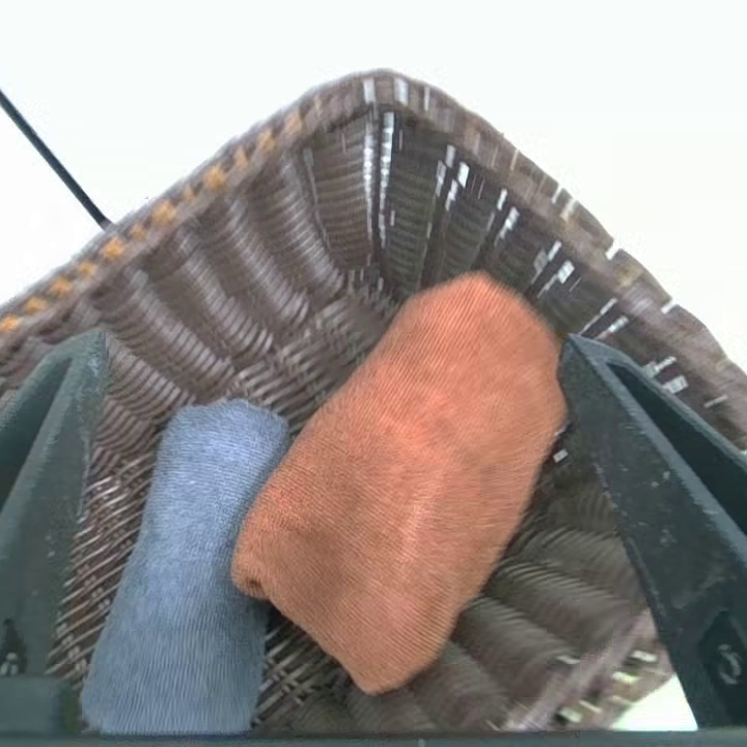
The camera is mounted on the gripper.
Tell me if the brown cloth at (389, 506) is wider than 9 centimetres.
No.
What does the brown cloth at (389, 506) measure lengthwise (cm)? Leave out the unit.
12.4
